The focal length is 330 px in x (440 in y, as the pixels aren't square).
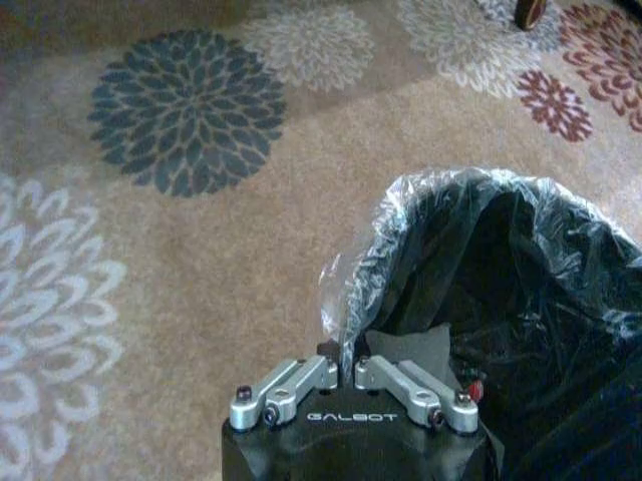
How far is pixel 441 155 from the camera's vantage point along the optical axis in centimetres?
71.9

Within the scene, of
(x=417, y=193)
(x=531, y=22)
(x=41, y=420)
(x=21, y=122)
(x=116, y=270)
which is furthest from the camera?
(x=531, y=22)

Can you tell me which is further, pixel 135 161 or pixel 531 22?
pixel 531 22

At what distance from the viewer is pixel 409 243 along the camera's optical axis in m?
0.210

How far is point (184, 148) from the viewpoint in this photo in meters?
0.609

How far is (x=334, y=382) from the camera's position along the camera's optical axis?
0.156 metres

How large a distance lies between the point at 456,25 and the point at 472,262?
2.991ft

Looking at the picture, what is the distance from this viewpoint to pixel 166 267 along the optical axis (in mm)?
510

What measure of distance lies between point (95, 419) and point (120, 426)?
0.104ft

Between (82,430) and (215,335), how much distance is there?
0.581 feet

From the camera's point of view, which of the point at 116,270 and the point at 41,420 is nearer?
the point at 41,420

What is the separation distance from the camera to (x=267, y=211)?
0.584 m

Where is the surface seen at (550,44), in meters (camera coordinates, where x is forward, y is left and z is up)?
(1.005, -0.699, 0.459)

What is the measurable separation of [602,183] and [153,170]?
3.247ft

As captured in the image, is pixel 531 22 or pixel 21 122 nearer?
pixel 21 122

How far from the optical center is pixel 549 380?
24.1 centimetres

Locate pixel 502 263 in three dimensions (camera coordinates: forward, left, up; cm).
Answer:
(23.4, -12.8, -1.1)

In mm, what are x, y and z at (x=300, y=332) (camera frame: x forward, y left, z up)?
(505, 38, -105)

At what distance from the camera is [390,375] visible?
0.146 metres

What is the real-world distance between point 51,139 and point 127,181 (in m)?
0.149

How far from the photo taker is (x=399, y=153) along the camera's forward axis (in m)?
0.700

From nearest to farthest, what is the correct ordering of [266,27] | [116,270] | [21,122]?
[116,270] < [21,122] < [266,27]

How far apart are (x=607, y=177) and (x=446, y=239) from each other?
83.8 cm
